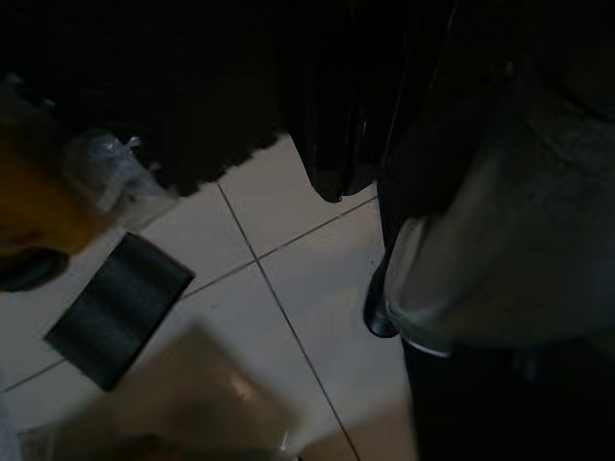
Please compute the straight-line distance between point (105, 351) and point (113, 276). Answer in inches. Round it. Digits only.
5
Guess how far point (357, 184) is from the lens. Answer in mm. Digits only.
98
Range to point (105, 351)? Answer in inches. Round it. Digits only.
24
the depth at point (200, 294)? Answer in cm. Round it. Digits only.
63
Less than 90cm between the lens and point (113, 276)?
Yes
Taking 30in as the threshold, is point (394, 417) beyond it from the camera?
No
